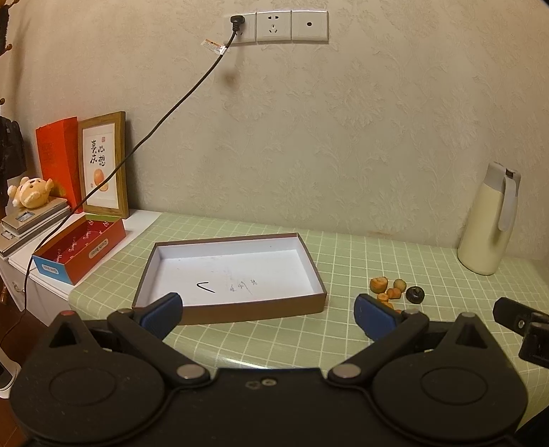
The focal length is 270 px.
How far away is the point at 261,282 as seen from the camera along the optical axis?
516 mm

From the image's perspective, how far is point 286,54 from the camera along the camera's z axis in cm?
55.1

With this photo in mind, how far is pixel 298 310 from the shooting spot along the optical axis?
433 millimetres

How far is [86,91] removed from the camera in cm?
69.7

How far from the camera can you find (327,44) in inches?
20.37

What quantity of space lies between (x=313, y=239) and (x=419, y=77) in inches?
19.57

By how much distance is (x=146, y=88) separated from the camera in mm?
658

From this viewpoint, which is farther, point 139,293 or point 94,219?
point 94,219

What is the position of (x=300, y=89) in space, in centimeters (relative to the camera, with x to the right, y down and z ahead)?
(6.3, -32.6, 58.4)

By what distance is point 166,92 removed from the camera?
65.3 centimetres

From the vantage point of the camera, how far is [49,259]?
52.5cm

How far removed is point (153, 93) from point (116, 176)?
0.286m

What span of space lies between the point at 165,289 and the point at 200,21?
26.70 inches

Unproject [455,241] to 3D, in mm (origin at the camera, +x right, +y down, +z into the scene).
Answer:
(526, 47, 641)

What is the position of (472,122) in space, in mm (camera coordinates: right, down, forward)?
(502, -260, 499)

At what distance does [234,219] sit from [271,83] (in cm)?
40.0

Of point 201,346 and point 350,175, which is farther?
point 350,175

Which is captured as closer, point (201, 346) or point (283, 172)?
point (201, 346)

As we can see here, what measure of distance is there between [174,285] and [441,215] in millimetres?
690

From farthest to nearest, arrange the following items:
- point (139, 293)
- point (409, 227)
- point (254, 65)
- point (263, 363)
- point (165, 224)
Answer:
point (165, 224) → point (409, 227) → point (254, 65) → point (139, 293) → point (263, 363)

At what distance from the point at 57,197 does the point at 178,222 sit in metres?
0.602

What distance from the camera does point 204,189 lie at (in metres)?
0.762

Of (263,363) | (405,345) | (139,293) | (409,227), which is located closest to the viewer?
(405,345)
